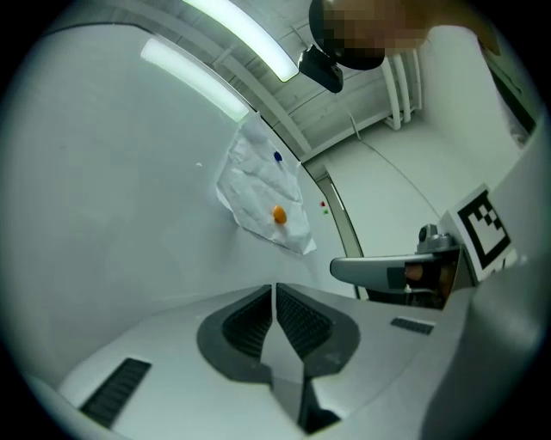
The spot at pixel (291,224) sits 0.22m from the camera.
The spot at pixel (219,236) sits 0.11m from the camera.
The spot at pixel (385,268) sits 0.08m from the camera.
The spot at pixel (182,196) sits 0.09m from the camera.
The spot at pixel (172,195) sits 0.08m from the camera.
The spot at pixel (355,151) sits 1.35m from the camera.
